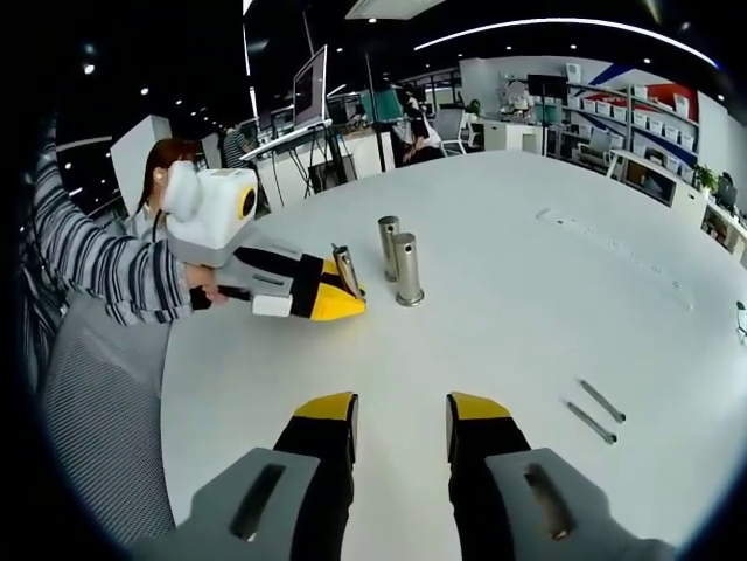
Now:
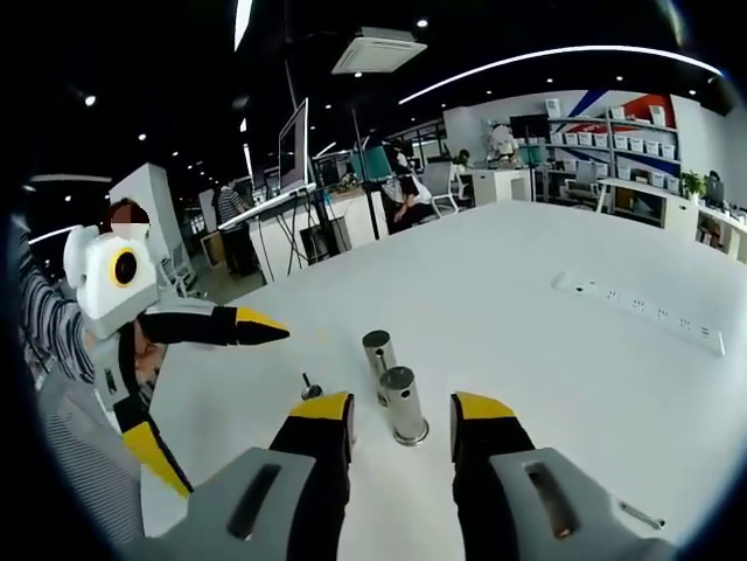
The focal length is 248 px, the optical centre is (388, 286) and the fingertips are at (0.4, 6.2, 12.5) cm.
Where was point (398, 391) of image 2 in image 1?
[402, 245]
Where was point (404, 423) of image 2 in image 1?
[405, 286]
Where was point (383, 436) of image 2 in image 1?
[387, 302]
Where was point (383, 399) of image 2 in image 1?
[389, 275]
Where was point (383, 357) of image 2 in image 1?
[392, 232]
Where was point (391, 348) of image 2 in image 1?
[398, 224]
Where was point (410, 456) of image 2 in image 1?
[409, 316]
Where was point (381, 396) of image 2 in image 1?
[387, 274]
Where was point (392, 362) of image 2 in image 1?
[398, 231]
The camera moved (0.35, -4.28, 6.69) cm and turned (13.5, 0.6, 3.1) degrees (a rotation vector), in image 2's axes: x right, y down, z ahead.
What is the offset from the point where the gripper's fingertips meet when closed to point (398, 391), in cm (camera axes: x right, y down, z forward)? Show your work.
Match in image 1: (402, 245)
Lens distortion: too large to triangulate
Depth ≈ 12.5 cm
Right of the camera ≈ 0.5 cm
Down from the camera ≈ 5.7 cm
Offset = (right, down, depth) − fingertips = (0.5, 5.7, 12.5) − (0.4, 6.2, 12.5) = (0.1, -0.5, 0.0) cm
Between the fingers? yes
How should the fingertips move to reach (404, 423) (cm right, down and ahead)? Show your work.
Match in image 1: (405, 286)
Lens distortion: too large to triangulate
Depth ≈ 13.9 cm
Right of the camera ≈ 1.0 cm
Down from the camera ≈ 8.7 cm
Offset = (right, down, depth) − fingertips = (1.0, 8.7, 13.9) − (0.4, 6.2, 12.5) = (0.6, 2.5, 1.4) cm
Between the fingers? no
